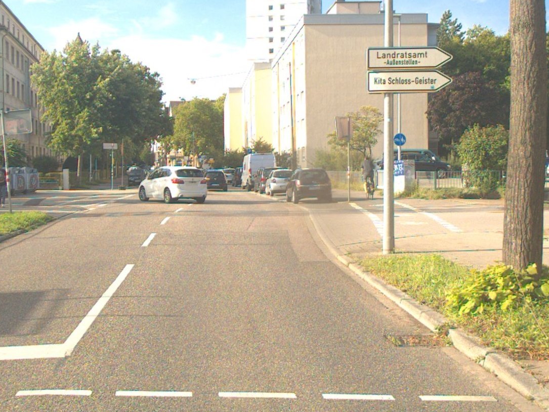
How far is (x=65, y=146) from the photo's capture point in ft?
203

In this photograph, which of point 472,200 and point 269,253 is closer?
point 269,253

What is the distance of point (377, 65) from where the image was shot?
13745mm

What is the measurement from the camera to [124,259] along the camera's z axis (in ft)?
45.5

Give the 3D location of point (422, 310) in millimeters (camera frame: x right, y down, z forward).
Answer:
(1593, 1070, 8990)

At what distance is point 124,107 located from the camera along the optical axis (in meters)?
64.1

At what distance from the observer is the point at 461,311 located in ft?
26.5

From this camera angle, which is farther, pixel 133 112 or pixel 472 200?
pixel 133 112

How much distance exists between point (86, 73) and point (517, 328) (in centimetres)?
5675

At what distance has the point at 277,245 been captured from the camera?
16.1 m

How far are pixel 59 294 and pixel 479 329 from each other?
534 cm

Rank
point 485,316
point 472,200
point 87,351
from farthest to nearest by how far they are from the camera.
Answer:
point 472,200
point 485,316
point 87,351

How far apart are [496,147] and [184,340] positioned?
2952 centimetres

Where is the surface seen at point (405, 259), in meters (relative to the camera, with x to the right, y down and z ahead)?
(1.99, 0.78, 12.63)

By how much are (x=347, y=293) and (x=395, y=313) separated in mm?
1371

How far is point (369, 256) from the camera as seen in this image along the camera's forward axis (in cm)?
1359

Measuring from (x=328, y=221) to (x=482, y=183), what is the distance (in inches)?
616

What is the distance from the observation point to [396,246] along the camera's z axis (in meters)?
14.9

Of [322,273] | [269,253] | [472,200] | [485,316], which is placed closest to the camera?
[485,316]

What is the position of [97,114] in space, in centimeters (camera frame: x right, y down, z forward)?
(-1341, -660, 6113)

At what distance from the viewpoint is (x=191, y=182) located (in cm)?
3517

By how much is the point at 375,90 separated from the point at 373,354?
742 centimetres
